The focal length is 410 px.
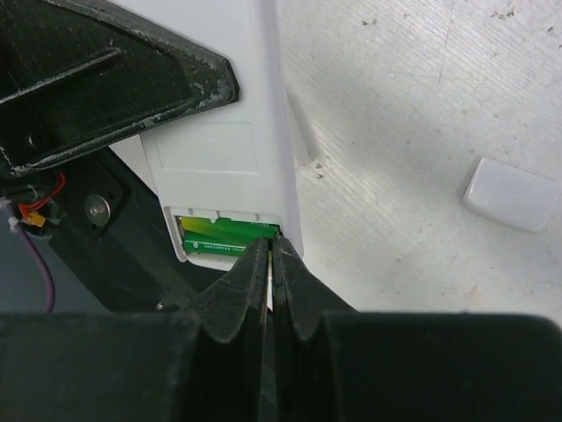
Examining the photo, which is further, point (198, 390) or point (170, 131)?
point (170, 131)

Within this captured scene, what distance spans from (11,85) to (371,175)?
0.22 meters

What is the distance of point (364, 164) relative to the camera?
0.28m

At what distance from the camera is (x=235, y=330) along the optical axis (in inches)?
2.59

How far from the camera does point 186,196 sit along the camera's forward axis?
148 mm

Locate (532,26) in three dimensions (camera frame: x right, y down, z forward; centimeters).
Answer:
(14.5, -10.7, 23.1)

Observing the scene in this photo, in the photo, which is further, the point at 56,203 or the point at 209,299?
the point at 56,203

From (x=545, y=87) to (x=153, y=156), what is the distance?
0.743 feet

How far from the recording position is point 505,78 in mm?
242

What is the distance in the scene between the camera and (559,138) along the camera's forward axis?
0.24 m

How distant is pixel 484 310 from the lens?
0.910ft

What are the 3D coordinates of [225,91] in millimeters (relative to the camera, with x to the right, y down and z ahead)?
(-16, -34, 115)

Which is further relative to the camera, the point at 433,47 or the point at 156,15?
the point at 433,47

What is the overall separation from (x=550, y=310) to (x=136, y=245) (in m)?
0.33

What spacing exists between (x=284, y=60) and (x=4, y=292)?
16.49 inches

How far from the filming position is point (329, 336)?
0.04 m

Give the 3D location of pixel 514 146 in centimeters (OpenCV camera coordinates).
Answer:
(14.3, -3.9, 24.8)

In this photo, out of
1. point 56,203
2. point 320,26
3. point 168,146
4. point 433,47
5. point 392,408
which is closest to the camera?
point 392,408

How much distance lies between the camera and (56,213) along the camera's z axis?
403mm

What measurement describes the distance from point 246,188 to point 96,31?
0.212 feet

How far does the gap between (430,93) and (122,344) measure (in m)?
0.27

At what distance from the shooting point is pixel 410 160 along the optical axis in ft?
0.90

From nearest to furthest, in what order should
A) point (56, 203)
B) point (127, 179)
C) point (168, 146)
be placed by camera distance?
point (168, 146) < point (127, 179) < point (56, 203)
